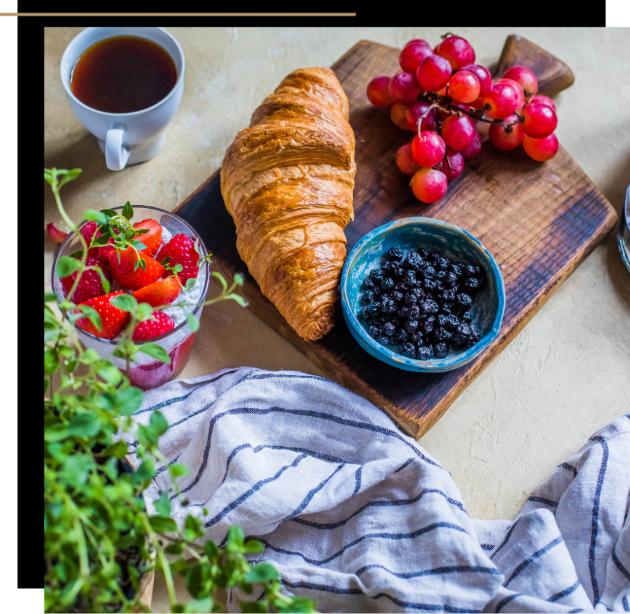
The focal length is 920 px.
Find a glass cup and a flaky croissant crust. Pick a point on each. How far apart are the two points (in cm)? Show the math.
Glass cup: pixel (168, 341), depth ≈ 53.6 cm
Flaky croissant crust: pixel (295, 196), depth ≈ 57.1 cm
Gap in the image plane ≈ 11.4 cm
Depth gap = 57.1 - 53.6 = 3.5 cm
Total distance = sqrt(gap in the image plane^2 + depth gap^2) = sqrt(11.4^2 + 3.5^2) = 11.9 cm
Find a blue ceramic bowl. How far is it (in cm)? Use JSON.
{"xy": [430, 242], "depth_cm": 60.3}
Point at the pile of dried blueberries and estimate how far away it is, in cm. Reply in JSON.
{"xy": [421, 303], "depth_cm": 56.6}
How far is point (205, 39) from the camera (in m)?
0.705
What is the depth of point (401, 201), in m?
0.625
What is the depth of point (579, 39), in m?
0.714
